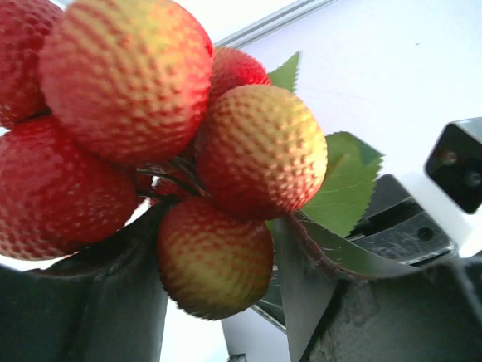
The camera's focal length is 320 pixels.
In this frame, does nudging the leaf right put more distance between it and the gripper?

Yep

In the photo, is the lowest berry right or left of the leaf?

left

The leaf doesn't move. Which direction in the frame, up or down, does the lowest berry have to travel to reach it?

up

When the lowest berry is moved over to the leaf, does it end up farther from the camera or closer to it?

farther

